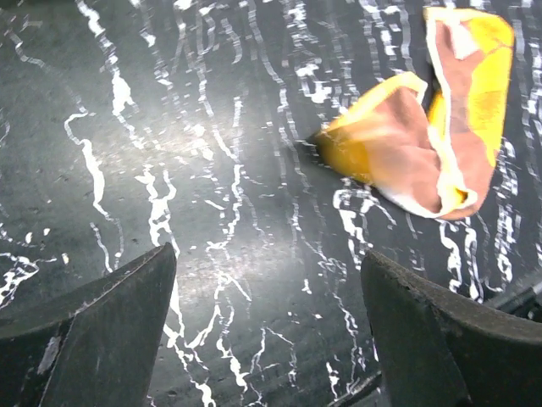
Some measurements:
**Question:** Tell me how far into the scene the spot at pixel (x=203, y=66) sits, measured from the camera.
**Answer:** 320 millimeters.

**Question:** I'd like to know the distance between the spot at pixel (x=408, y=197) and the spot at pixel (x=149, y=342).
**Answer:** 354 millimeters.

**Question:** How far is the spot at pixel (x=303, y=275) located from the spot at pixel (x=110, y=136)?
**Answer:** 217 millimeters.

**Question:** depth of the spot at pixel (x=129, y=344)
**Answer:** 105 millimeters.

**Question:** Estimate the real-world distance between the spot at pixel (x=202, y=60) and the spot at pixel (x=129, y=344).
**Answer:** 272 millimeters.

